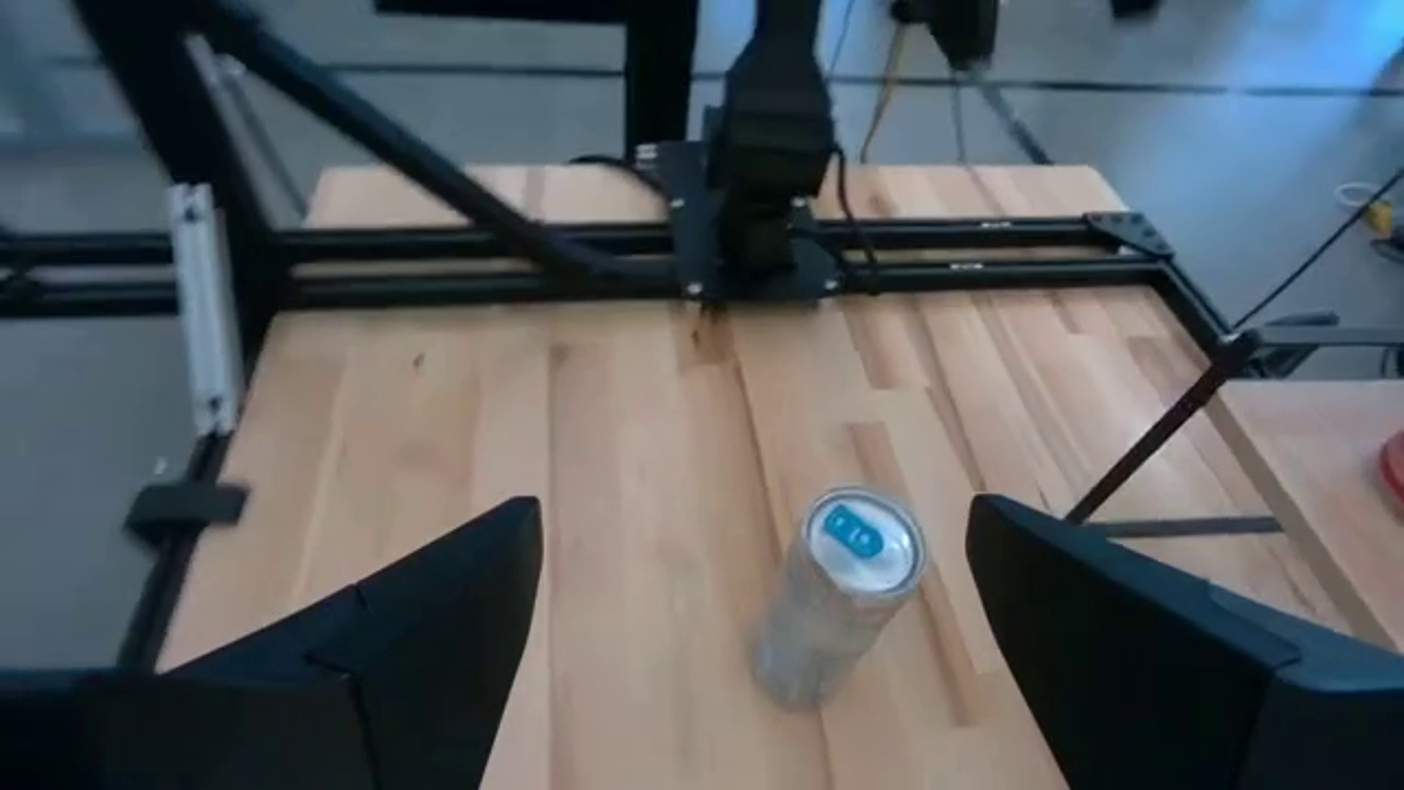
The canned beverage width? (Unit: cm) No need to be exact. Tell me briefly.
5 cm
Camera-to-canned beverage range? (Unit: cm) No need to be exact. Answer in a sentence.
The camera is 28 cm from the canned beverage.
